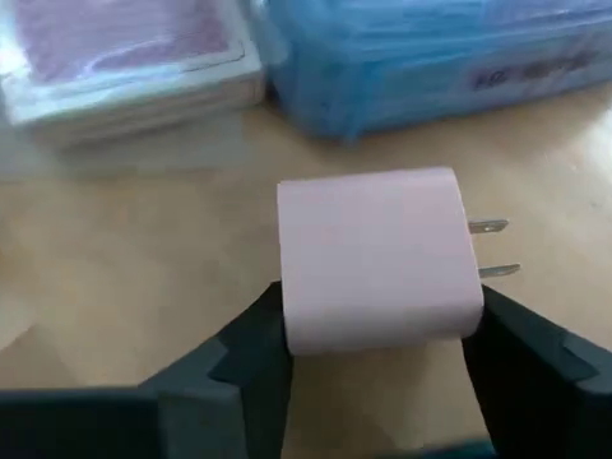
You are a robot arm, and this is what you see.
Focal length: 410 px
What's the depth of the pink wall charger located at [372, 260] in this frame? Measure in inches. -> Approximately 3.2 inches.
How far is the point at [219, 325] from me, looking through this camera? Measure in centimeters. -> Roughly 10.6 centimeters.
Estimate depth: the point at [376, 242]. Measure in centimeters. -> It's roughly 8.4 centimeters from the lens.
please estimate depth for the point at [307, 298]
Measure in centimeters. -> 8.0 centimeters from the camera.
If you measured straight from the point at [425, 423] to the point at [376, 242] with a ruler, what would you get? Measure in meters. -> roughly 0.049 meters
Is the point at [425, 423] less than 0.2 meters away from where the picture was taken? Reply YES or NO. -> YES
